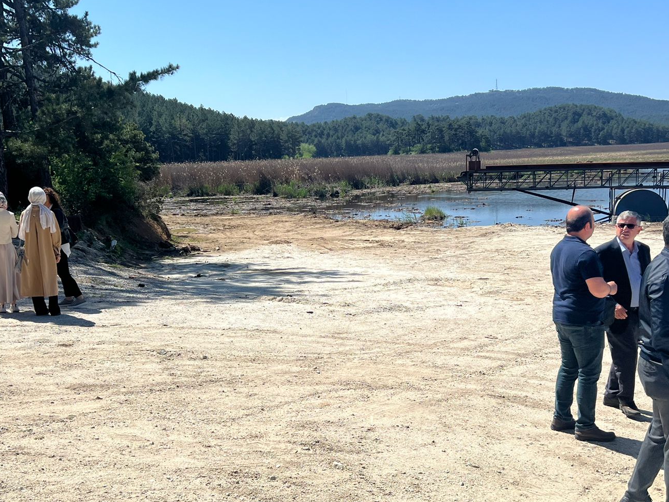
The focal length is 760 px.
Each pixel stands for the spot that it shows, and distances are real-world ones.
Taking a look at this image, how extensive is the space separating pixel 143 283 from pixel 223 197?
37.3 meters

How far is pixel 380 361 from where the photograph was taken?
8.73 meters

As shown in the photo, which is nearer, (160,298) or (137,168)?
(160,298)

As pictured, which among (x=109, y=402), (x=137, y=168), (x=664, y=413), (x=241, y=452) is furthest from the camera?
(x=137, y=168)

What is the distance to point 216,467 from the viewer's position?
5253 millimetres

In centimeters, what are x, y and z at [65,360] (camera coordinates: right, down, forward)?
(-292, 119, 808)

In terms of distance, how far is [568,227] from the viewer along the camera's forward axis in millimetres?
6136

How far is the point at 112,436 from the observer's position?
5.76m

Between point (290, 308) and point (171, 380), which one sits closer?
point (171, 380)

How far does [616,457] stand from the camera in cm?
581

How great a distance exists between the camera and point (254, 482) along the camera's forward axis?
198 inches

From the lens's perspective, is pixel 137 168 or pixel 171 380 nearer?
pixel 171 380

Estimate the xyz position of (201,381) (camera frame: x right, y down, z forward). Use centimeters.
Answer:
(-134, 131, 755)

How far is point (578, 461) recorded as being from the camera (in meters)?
5.73

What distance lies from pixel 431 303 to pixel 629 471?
24.3ft

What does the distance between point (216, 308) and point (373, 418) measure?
6.13 meters

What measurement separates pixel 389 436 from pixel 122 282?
34.3 ft

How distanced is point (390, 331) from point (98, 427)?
5324mm

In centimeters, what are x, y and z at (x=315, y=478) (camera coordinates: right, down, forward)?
(-13, 157, 515)

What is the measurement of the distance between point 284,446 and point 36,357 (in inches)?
149

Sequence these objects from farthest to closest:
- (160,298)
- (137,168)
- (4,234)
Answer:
(137,168) > (160,298) > (4,234)

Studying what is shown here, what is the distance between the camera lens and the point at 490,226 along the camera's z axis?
2978cm

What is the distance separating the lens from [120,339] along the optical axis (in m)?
9.26
